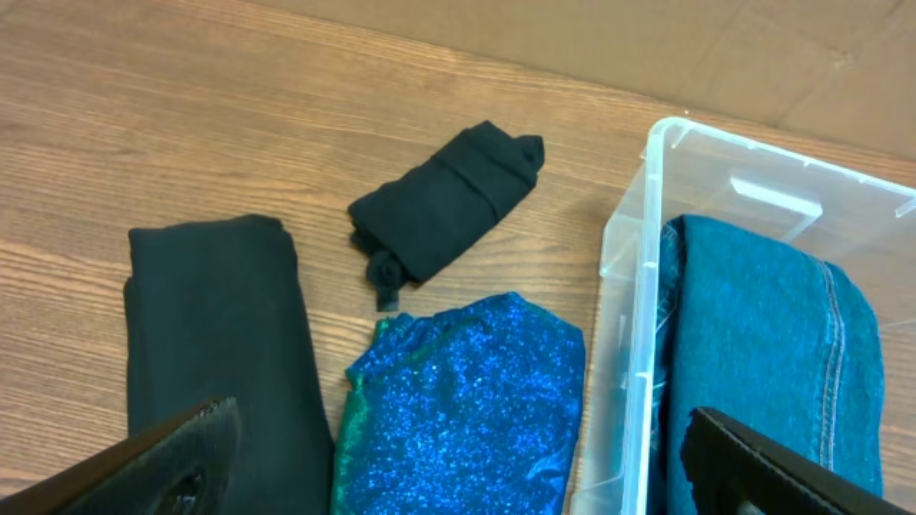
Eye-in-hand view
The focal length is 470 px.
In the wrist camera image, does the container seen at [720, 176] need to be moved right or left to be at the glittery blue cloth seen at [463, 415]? left
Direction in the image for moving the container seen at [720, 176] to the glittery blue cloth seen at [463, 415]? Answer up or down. down
